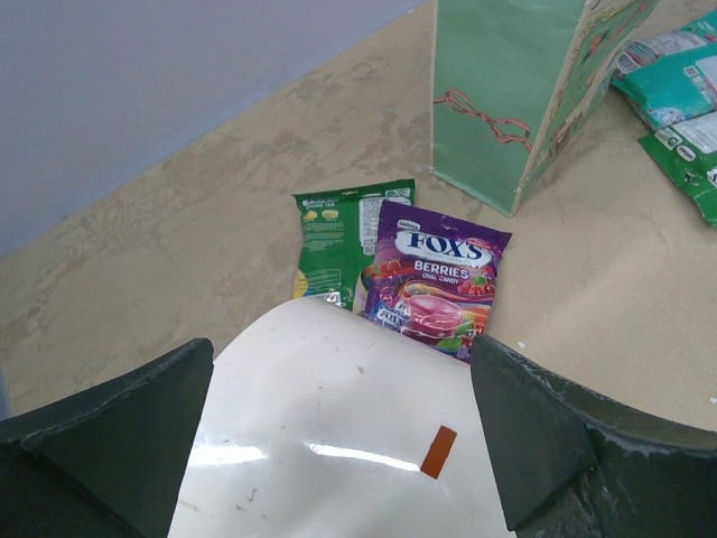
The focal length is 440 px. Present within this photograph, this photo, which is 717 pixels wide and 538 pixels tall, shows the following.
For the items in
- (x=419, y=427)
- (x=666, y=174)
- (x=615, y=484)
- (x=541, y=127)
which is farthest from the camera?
(x=666, y=174)

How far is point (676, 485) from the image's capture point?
53 millimetres

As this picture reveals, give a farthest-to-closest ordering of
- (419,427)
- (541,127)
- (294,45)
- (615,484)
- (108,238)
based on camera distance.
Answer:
(294,45) → (108,238) → (541,127) → (419,427) → (615,484)

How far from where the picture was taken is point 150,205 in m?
0.563

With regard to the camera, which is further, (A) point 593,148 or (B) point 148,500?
(A) point 593,148

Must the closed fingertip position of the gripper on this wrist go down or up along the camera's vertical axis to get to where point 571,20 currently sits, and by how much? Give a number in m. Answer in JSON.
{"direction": "up", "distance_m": 0.181}

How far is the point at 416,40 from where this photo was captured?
0.615 m

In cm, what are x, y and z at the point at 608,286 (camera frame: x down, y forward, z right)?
(1.3, 43.1, 24.4)

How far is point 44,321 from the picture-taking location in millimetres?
515

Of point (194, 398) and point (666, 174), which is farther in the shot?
point (666, 174)

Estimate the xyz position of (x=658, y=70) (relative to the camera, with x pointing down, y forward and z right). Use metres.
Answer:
(-0.231, 0.490, 0.335)

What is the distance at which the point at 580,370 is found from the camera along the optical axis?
0.403 m

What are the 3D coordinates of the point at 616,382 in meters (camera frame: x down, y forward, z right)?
(0.100, 0.394, 0.231)

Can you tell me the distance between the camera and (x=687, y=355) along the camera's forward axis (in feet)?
1.295

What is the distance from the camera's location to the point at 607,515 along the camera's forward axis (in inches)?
2.65

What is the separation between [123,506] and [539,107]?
0.351m

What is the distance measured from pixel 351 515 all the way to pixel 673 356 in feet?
1.218

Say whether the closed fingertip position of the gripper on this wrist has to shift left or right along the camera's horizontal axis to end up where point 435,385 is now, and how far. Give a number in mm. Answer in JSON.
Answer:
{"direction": "right", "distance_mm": 41}

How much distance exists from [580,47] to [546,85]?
33mm

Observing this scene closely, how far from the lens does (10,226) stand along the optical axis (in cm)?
55.6

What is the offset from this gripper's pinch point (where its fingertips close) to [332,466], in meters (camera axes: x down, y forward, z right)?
(0.052, 0.024, -0.005)

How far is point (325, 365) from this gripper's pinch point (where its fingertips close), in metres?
0.058

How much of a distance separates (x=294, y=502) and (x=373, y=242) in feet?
1.049

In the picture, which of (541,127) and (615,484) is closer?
(615,484)

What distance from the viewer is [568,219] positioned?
18.41 inches

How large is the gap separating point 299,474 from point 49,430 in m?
0.114

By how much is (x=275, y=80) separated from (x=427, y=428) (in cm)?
57.1
